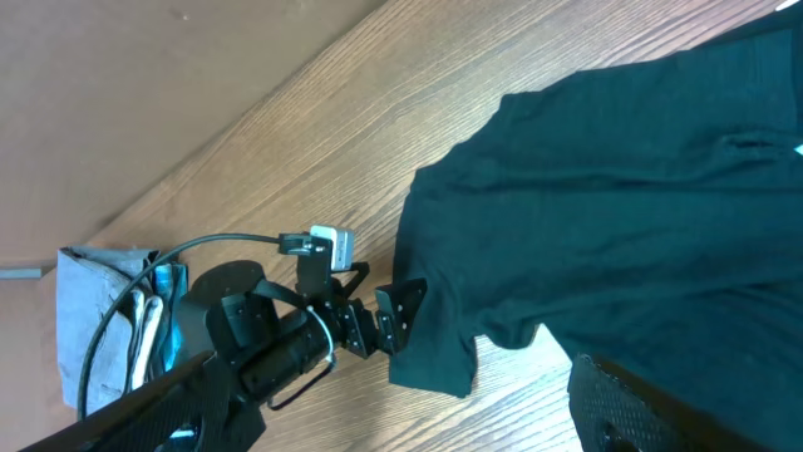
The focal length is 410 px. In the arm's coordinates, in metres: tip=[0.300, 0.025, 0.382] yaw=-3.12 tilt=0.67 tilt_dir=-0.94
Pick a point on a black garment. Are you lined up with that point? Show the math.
Black garment: pixel (604, 221)
Spot straight below the gripper: (547, 291)
Offset right in the image ≈ 0.059 m
Offset up in the image ≈ 0.074 m
Image right, in the arm's axes = (cos(yaw), sin(yaw)) = (cos(-3.12), sin(-3.12)) = (-1.000, -0.022)
Image up, in the arm's axes = (-sin(yaw), cos(yaw)) = (0.022, -1.000)
Move = offset right × image right + offset up × image up = 0.059 × (-1.000, -0.022) + 0.074 × (0.022, -1.000) = (-0.057, -0.075) m
New position = tip + move = (0.300, 0.025) + (-0.057, -0.075) = (0.243, -0.050) m
Distance to move = √((-0.057)² + (-0.075)²) = 0.094 m
Lined up (within 0.02 m)? 0.094 ≥ 0.02, so no
